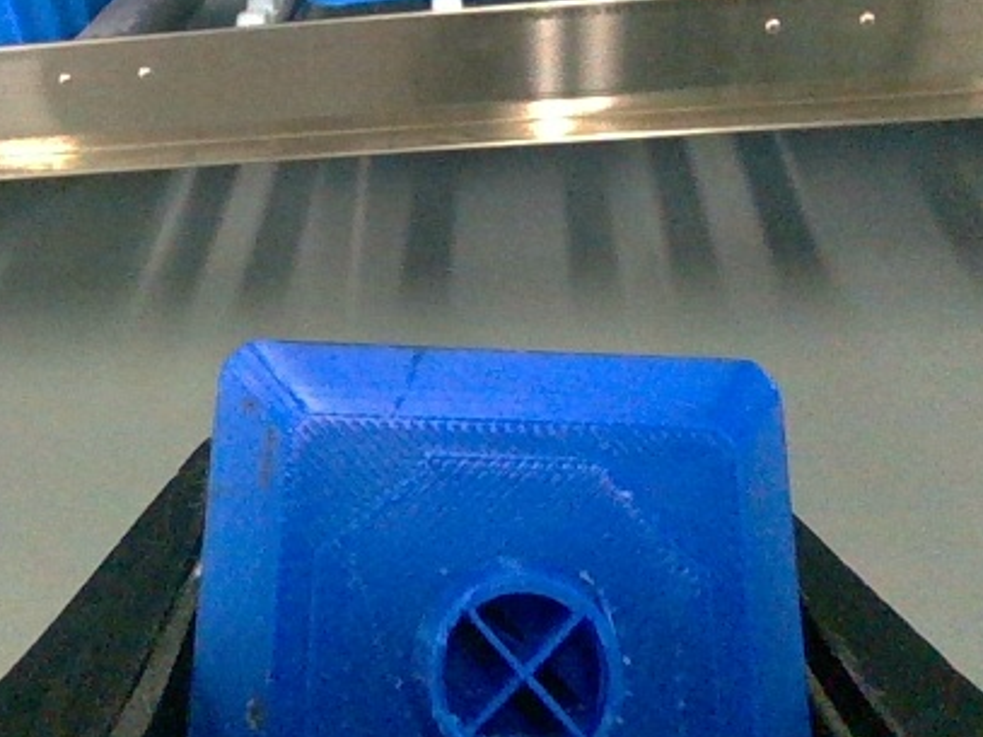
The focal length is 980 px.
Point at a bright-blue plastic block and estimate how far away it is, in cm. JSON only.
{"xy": [496, 569], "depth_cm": 6.5}
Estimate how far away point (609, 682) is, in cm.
6.3
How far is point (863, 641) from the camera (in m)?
0.067
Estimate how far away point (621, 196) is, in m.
1.044
